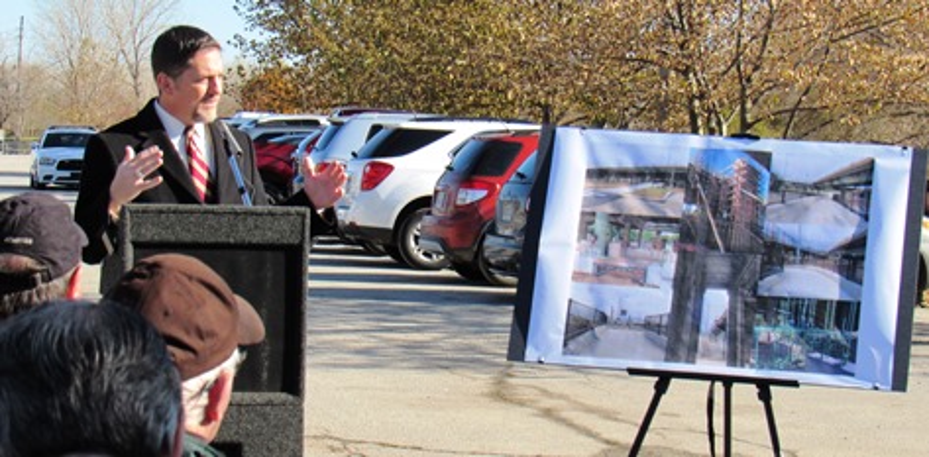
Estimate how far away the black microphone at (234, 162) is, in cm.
513.3
